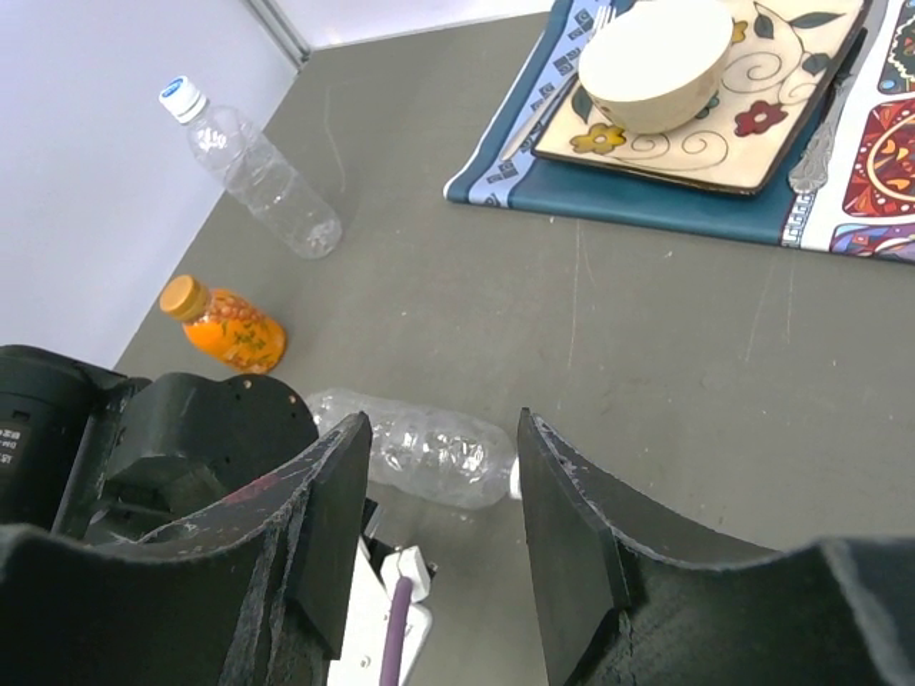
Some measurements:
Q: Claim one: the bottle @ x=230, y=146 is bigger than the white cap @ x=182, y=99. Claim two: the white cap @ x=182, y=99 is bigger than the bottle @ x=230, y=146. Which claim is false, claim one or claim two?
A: claim two
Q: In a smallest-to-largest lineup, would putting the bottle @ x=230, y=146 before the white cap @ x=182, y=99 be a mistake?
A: yes
